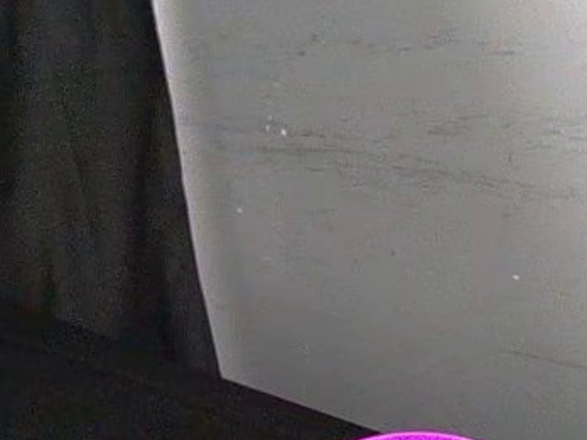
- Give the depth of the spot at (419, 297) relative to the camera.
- 0.801m.
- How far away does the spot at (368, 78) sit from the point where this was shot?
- 0.784m.
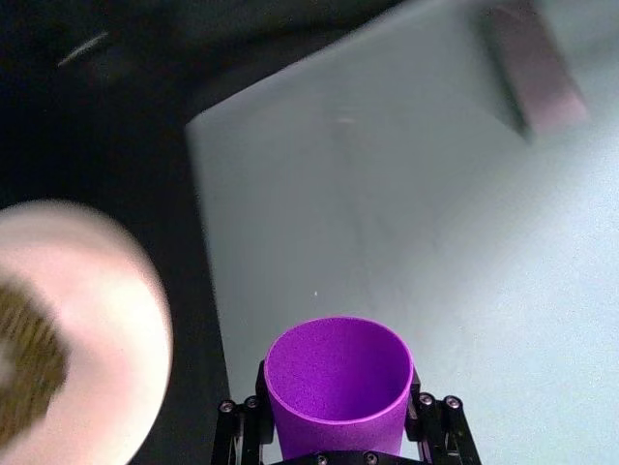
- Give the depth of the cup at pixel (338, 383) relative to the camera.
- 0.164m.
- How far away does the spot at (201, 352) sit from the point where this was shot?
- 0.403m.
